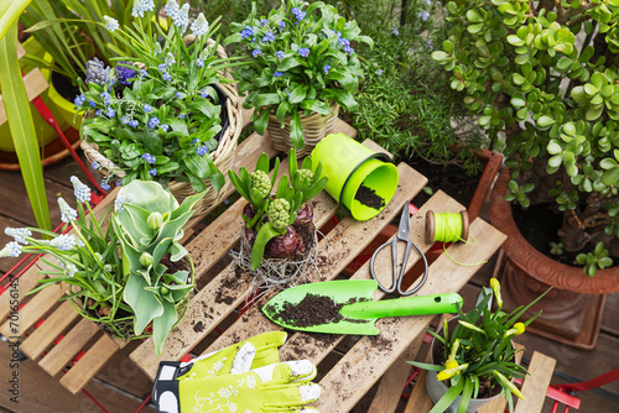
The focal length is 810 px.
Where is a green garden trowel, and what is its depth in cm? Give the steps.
Position in the image: (349, 307)
Edges: (263, 309), (461, 304)
Size in the image = sqrt((461 - 263)**2 + (309 - 304)**2) = 198 px
Actual size ~ 29.7 cm
Depth = focal length * actual size / size in the image = 810 * 29.7 / 198 = 121.5 cm
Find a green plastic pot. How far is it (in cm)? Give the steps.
Position in the image: (355, 173)
Edges: (321, 141), (386, 204)
Size in the image = sqrt((386 - 321)**2 + (204 - 141)**2) = 91 px
Actual size ~ 14.0 cm
Depth = focal length * actual size / size in the image = 810 * 14.0 / 91 = 124.6 cm
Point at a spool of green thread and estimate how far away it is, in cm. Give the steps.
Position in the image: (447, 226)
Edges: (426, 228), (468, 225)
Size in the image = sqrt((468 - 426)**2 + (228 - 225)**2) = 42 px
Actual size ~ 6.5 cm
Depth = focal length * actual size / size in the image = 810 * 6.5 / 42 = 125.4 cm
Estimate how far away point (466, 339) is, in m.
1.214
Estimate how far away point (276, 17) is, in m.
1.216
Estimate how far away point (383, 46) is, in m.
1.450
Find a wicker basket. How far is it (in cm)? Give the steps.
Position in the image: (217, 155)
Edges: (104, 176), (242, 125)
Size in the image = sqrt((242 - 104)**2 + (176 - 125)**2) = 147 px
Actual size ~ 22.0 cm
Depth = focal length * actual size / size in the image = 810 * 22.0 / 147 = 121.2 cm
